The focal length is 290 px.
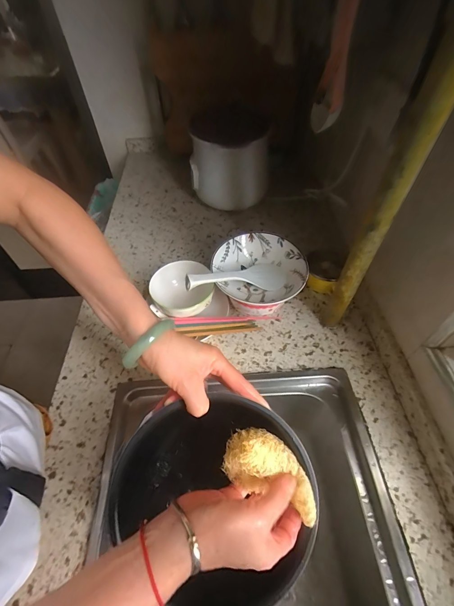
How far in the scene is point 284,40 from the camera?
23.45 inches

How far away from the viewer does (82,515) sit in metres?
0.400

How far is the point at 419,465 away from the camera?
428mm

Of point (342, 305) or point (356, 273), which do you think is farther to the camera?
point (342, 305)

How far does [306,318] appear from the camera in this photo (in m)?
0.593

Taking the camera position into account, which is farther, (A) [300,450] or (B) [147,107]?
(B) [147,107]

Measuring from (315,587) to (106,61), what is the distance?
4.250 feet

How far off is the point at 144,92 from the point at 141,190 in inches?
11.65

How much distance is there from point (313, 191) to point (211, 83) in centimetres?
41.9

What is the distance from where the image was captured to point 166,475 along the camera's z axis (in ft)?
1.258

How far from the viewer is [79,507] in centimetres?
40.6

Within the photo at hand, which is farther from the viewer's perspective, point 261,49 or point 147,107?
point 147,107

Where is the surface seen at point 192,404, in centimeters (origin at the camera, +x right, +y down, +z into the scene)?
(-3.4, 10.1, 29.5)

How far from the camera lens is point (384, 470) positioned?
0.425 metres

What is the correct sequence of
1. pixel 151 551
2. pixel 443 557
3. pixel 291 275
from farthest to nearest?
pixel 291 275 > pixel 443 557 > pixel 151 551

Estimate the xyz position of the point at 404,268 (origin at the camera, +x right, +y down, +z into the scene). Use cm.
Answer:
(30.1, -5.8, 49.9)

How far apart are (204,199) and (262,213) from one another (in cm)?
16.5

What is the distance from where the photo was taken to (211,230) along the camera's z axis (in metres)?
0.770

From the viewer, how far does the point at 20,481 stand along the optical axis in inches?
12.78

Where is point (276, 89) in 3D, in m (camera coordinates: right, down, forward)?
(0.117, -0.502, 0.694)

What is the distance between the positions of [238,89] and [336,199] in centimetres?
48.9

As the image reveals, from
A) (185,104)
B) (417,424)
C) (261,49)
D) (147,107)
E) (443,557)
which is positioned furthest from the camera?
(147,107)

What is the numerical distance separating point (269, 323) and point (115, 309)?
1.129ft
